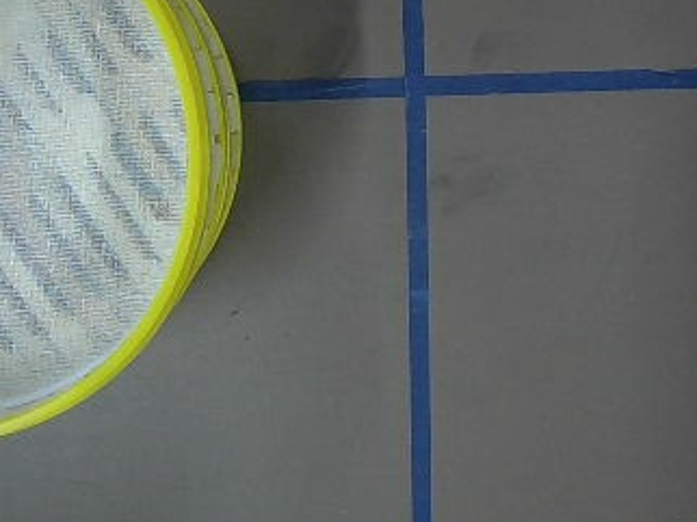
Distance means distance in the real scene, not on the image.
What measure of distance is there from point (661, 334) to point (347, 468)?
17.4cm

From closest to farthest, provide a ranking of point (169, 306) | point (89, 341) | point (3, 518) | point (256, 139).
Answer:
point (169, 306)
point (89, 341)
point (256, 139)
point (3, 518)

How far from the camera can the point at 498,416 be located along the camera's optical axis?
51.9 centimetres

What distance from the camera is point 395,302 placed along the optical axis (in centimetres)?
50.7

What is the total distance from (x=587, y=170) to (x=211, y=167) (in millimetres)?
204

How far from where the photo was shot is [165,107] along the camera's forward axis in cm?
40.7

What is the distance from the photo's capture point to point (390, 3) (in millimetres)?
480

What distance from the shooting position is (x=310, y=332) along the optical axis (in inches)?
20.07

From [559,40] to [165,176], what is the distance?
0.20 metres

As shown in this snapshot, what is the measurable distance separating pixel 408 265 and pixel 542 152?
3.43 inches

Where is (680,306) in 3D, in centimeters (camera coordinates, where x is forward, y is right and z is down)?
(50.9, 16.9, 2.3)

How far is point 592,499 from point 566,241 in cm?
13.7

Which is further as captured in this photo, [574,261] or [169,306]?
[574,261]

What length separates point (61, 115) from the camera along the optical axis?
41.4 centimetres

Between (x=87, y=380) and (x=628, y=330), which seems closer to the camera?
(x=87, y=380)

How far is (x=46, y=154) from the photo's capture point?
16.46 inches

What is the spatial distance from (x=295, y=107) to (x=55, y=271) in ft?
0.46

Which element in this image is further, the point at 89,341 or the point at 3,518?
the point at 3,518

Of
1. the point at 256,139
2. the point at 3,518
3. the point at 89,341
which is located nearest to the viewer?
the point at 89,341

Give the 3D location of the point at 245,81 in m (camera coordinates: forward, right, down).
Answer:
(0.486, -0.050, -0.087)

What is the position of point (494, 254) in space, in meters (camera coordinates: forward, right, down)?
(0.503, 0.073, -0.003)

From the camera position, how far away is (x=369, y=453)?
52.1cm

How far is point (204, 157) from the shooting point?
373 millimetres
